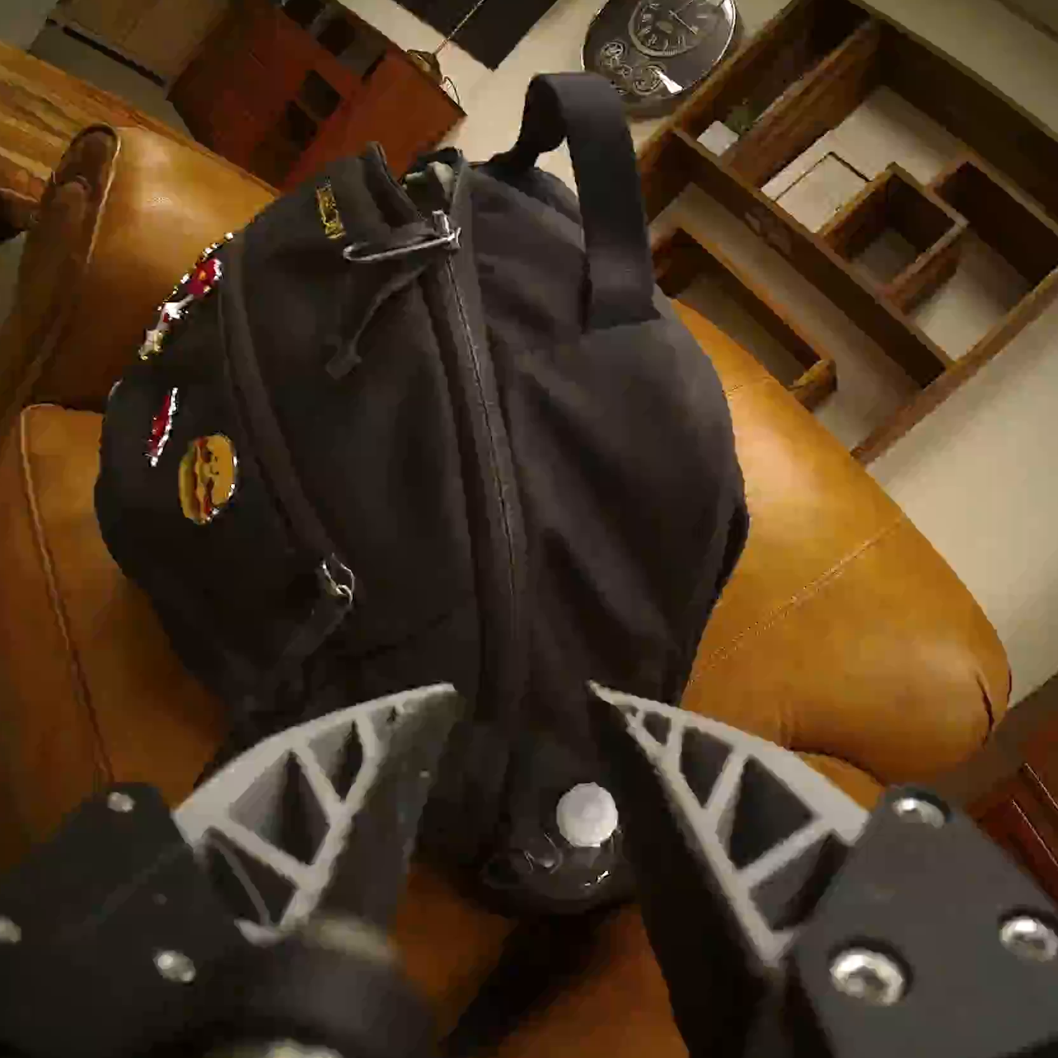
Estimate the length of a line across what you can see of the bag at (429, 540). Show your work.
True size: about 19.5 cm
Endpoints: (168, 634), (731, 432)
Size in pixels = sqrt((731 - 168)^2 + (634 - 432)^2) = 598 px
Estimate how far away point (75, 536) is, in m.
0.386
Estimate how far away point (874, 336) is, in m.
1.631
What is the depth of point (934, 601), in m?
0.741
